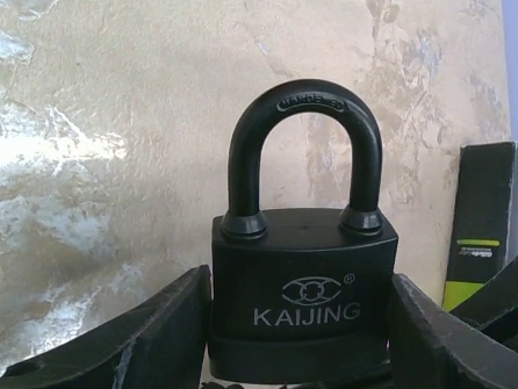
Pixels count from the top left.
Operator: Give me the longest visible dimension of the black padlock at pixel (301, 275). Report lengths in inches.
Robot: 3.4 inches
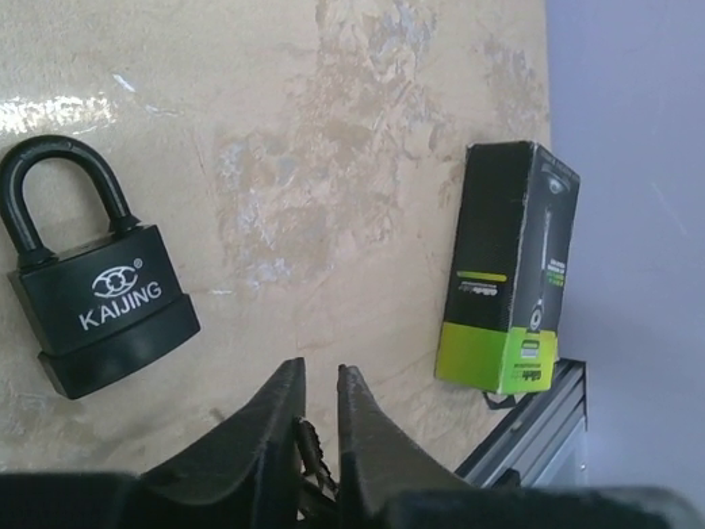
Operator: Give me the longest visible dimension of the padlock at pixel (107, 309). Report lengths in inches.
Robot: 3.5 inches
